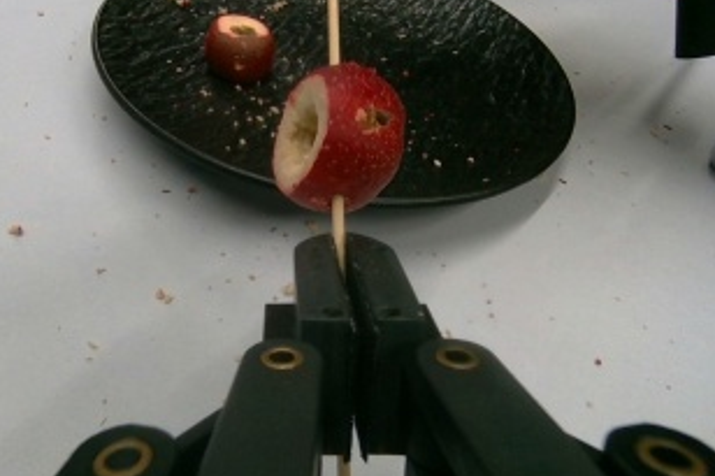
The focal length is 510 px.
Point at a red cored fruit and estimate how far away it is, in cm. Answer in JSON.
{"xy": [340, 131], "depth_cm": 8.3}
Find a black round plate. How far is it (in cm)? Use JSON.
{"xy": [474, 73], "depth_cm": 24.0}
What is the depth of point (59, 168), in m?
0.18
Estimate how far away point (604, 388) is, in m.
0.15
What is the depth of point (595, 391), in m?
0.15
